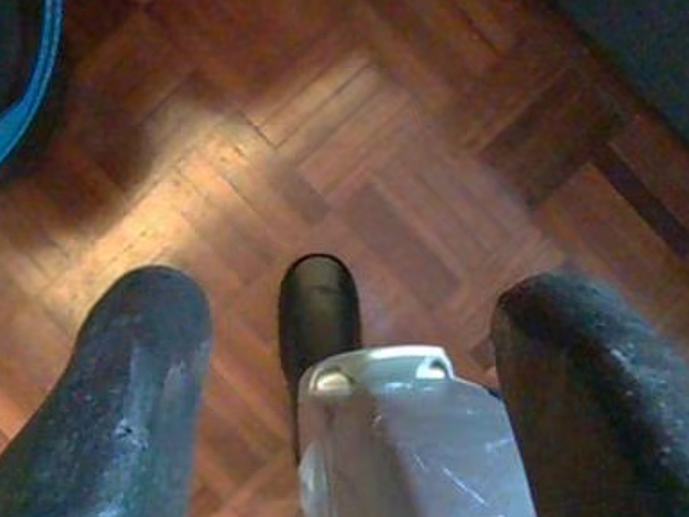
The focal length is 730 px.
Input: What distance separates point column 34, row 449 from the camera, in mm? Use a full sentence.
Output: In this image, the depth of point column 34, row 449 is roughly 61 millimeters.
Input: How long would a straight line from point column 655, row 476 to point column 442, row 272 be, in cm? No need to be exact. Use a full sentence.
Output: The segment joining point column 655, row 476 and point column 442, row 272 has a length of 60 centimeters.
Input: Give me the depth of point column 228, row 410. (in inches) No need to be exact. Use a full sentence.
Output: The range from the camera to point column 228, row 410 is 25 inches.
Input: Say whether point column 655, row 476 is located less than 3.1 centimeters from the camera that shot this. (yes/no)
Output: No
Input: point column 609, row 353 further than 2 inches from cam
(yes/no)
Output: Yes
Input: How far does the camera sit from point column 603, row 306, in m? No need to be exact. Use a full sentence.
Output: The camera sees point column 603, row 306 at a depth of 0.09 meters.
